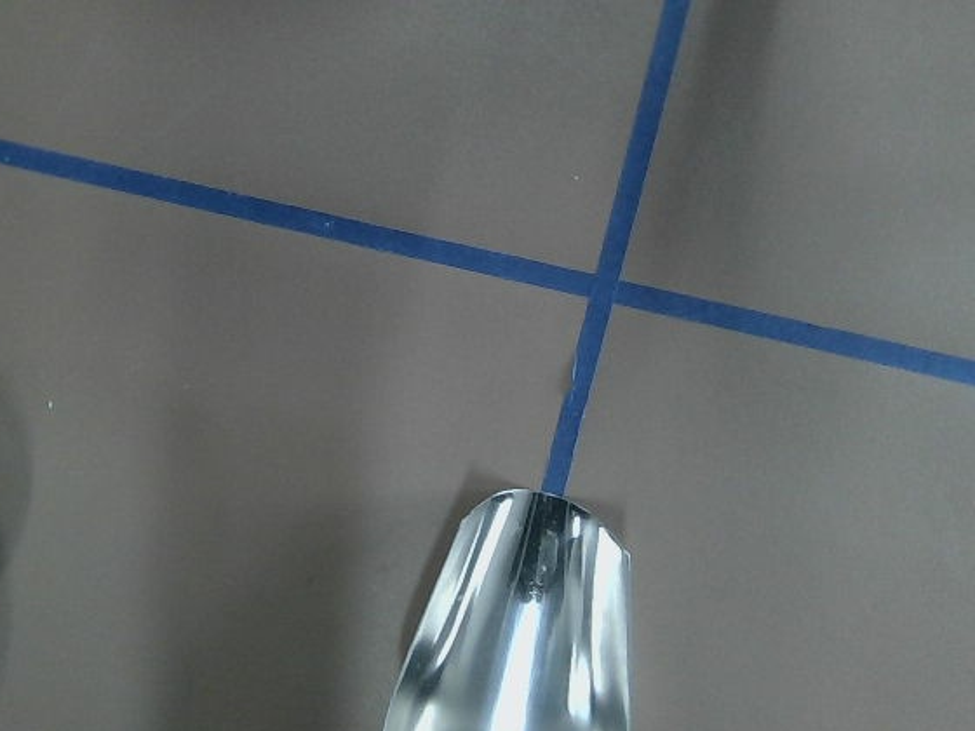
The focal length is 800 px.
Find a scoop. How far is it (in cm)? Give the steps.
Pixel: (509, 714)
Endpoints: (407, 661), (628, 663)
Size in the image = √((628 - 407)² + (663 - 661)²) = 221 px
Actual size ≈ 9.2 cm
Depth = focal length × actual size / size in the image = 800 × 9.2 / 221 = 33.3 cm
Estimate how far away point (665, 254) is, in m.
0.33
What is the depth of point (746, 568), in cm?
34.4
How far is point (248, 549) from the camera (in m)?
0.35
